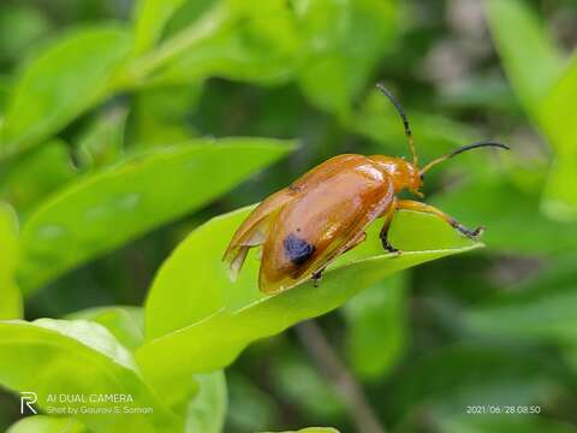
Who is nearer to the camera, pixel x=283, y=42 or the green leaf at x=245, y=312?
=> The green leaf at x=245, y=312.
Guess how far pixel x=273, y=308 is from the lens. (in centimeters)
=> Around 7.9 centimeters.
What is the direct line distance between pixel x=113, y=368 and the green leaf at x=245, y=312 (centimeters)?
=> Around 0.8 centimeters.
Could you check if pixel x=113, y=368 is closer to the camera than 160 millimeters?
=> Yes.
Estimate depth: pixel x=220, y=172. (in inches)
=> Around 3.7 inches.
